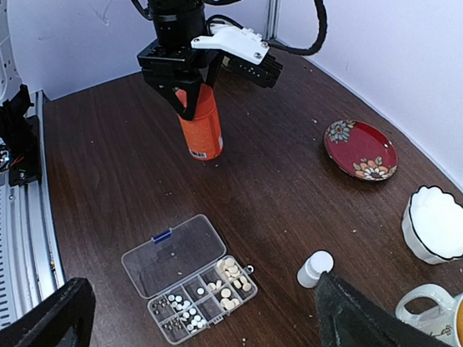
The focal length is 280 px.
With respect to the fingertips, the pill box near (x=184, y=260) shows up on the left side of the frame.
The vertical direction in the picture that takes the pill box near (x=184, y=260) to the orange bottle near (x=202, y=134) is up.
